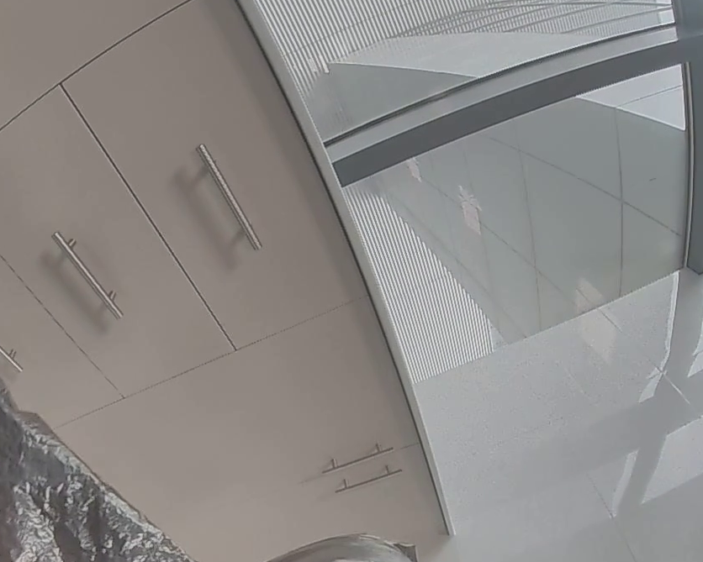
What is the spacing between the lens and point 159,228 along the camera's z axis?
0.539m

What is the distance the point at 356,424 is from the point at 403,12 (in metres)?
0.884

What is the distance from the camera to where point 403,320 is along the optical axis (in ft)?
4.381

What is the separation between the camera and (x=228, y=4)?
44.4 centimetres

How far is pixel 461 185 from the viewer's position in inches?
45.77

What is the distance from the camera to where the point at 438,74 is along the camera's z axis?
3.464ft

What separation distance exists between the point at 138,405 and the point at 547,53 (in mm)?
1254

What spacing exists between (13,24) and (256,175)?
13.76 inches

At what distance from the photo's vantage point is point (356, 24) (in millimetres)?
929

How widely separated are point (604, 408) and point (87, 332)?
1.368 meters

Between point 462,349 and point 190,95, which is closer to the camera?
point 190,95

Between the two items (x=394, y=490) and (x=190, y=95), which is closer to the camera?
(x=190, y=95)

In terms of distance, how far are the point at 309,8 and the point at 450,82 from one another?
1.246ft

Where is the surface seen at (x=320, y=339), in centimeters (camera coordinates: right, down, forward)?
(-4.6, 9.1, 67.9)

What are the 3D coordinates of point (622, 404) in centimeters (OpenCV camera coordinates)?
(83.1, 32.9, 121.7)

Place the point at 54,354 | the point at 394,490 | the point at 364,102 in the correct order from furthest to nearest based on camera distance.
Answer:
the point at 364,102 > the point at 394,490 > the point at 54,354

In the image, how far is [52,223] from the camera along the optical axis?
496 mm

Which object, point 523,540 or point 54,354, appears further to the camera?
point 523,540

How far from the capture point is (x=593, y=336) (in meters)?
1.451

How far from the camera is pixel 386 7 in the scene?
0.923 meters

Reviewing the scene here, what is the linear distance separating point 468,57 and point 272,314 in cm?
81.8

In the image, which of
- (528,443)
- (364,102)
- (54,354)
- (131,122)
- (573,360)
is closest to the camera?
(131,122)

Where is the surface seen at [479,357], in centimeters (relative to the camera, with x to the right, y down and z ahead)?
(44.8, 25.1, 150.7)
